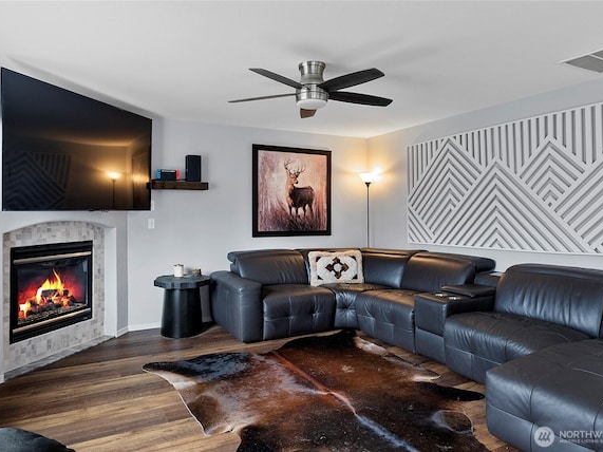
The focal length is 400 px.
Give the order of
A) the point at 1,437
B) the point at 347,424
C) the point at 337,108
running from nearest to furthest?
the point at 1,437
the point at 347,424
the point at 337,108

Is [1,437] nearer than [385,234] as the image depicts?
Yes

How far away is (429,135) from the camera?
16.1 feet

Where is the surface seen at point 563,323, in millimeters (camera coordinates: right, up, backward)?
(1972, -736, -3060)

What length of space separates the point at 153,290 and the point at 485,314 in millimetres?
3421

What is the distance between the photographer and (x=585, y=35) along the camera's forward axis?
2494 millimetres

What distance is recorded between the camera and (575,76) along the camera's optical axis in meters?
3.27

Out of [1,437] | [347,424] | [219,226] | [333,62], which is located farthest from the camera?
[219,226]

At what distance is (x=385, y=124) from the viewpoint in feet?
16.3

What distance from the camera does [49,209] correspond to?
3142mm

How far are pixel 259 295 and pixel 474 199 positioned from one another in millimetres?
2510

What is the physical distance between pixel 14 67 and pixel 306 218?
3.50m

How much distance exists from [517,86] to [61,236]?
14.2 ft

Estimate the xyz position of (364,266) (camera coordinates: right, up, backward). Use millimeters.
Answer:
(796, -512, -5064)

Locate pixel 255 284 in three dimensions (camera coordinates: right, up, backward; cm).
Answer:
(-47, -59, -405)

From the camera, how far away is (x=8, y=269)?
321 centimetres

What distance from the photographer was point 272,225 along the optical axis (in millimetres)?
5212

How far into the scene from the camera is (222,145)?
4884 millimetres

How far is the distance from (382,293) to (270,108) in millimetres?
2236

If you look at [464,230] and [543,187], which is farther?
[464,230]

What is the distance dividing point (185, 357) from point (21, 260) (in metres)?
1.62

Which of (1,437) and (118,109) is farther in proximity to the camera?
(118,109)

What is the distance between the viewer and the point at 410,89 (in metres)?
3.56
